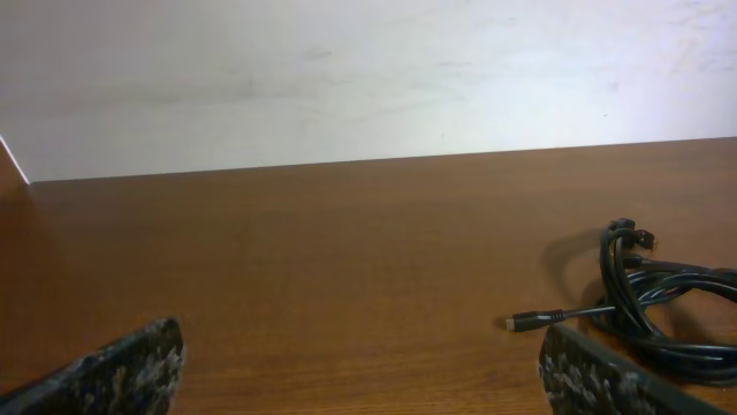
What distance is the small connector near (x=531, y=321) from the camera at?
=> Depth: 30.2 centimeters.
To center the gripper on the small connector near (x=531, y=321), go left or right?
=> Hmm, right.
